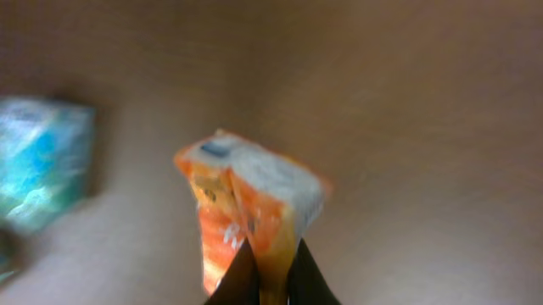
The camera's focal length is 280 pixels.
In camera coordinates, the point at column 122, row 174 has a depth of 7.8 inches.
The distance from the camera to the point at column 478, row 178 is 5.8 inches.
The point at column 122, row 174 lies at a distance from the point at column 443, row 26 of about 8.8 inches.
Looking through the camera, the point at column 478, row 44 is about 5.6 inches away.
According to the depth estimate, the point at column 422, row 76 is 5.9 inches from the camera.
